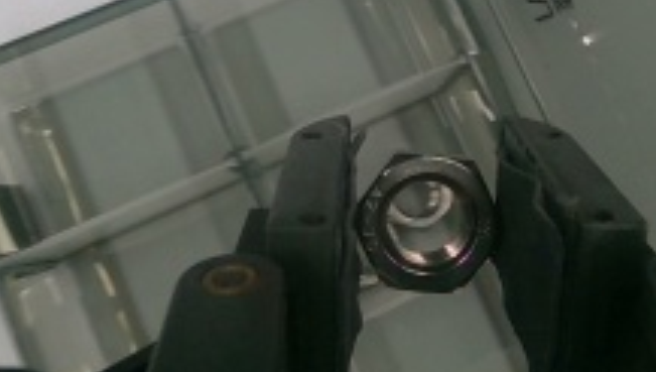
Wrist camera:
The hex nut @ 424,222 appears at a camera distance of 9 centimeters.
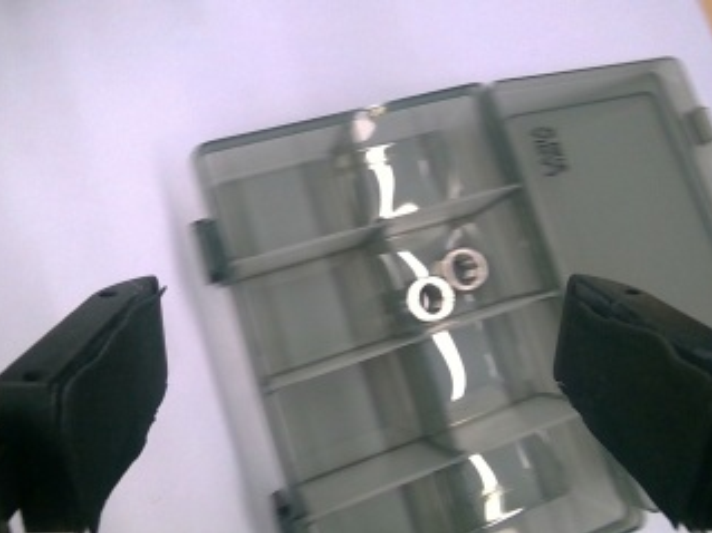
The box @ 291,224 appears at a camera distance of 23 centimeters.
